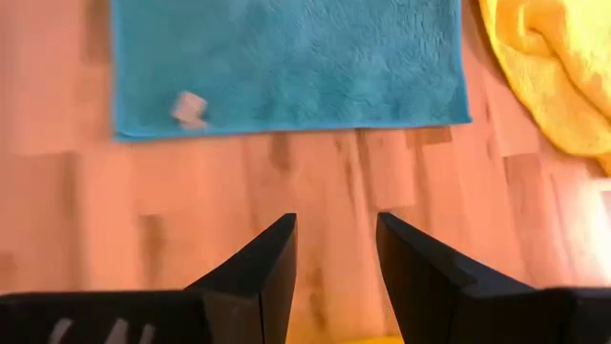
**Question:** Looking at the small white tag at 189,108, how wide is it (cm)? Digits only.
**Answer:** 2.4

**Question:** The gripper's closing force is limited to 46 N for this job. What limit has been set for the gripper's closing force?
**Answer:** The closing force is limited to 46 N.

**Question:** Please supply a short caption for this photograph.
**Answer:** Gripper above cloths on a wooden surface

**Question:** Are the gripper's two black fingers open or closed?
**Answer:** The two black fingers are open, with a gap between them.

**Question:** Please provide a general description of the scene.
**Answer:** A wrist camera looks down at a wooden surface on which a teal cloth lies spread out, with a small pale patch near one of its corners. A yellow cloth is bunched at the upper right, and two black gripper fingers extend into view from the bottom.

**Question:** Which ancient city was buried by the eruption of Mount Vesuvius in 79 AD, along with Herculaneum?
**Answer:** The city of Pompeii was buried by that eruption.

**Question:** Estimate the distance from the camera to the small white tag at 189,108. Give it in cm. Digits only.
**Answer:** 24.9

